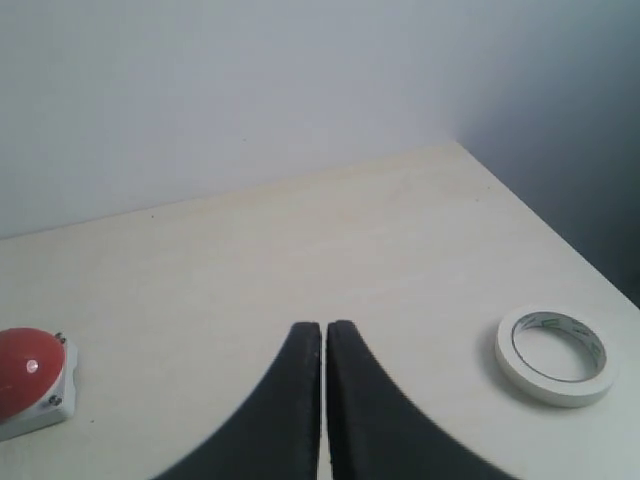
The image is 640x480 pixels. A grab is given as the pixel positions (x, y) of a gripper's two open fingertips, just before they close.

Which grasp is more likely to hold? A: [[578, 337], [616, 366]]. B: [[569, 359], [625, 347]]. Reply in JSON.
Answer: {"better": "B", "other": "too_narrow"}

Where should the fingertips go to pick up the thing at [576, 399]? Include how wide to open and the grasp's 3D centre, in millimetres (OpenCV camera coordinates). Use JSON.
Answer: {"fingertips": [[485, 331], [526, 347]], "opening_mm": 39, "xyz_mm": [182, 115, 482]}

